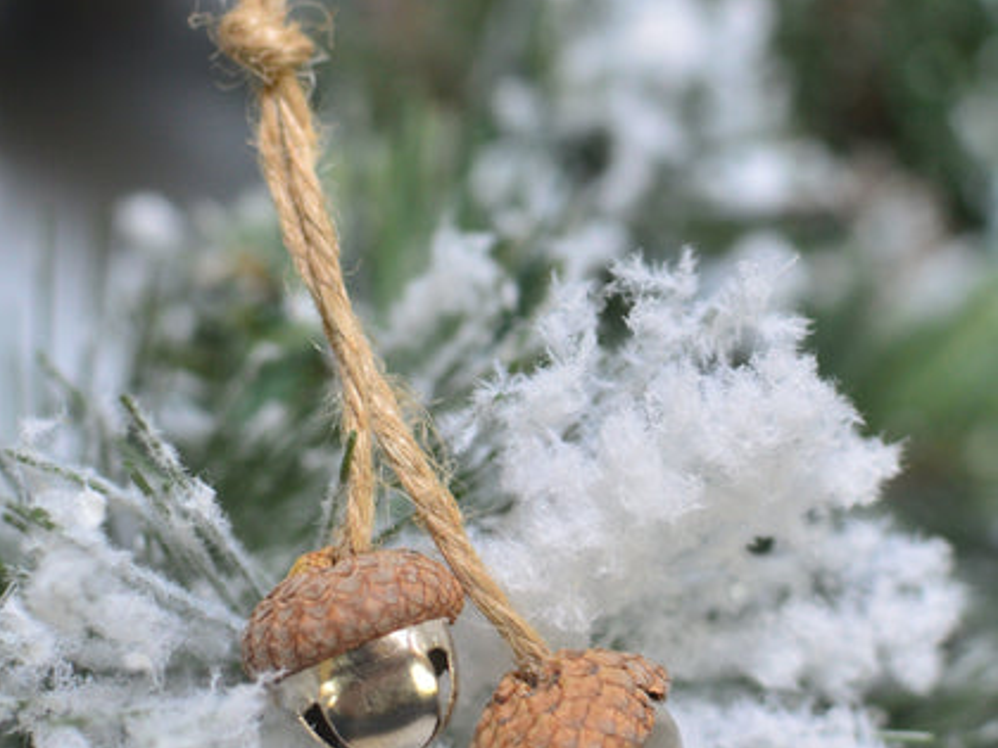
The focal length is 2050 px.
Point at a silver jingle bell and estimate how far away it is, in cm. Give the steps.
Location: (379, 694)
Endpoints: (302, 723), (455, 666)
Size in the image = sqrt((455 - 302)^2 + (723 - 666)^2) = 163 px
Real size: about 1.5 cm
Distance from the camera = focal length * real size / size in the image = 2050 * 1.5 / 163 = 18.9 cm
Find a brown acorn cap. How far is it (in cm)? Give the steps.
Location: (345, 606)
Endpoints: (243, 642), (450, 571)
Size in the image = sqrt((450 - 243)^2 + (642 - 571)^2) = 219 px
Real size: about 2.0 cm
Distance from the camera = focal length * real size / size in the image = 2050 * 2.0 / 219 = 18.7 cm
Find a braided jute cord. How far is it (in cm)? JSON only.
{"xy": [293, 146], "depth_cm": 20.6}
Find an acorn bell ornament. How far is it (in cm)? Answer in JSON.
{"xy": [362, 649], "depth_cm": 18.5}
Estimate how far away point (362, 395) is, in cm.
19.5
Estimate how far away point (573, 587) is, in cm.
19.8
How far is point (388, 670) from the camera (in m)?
0.184
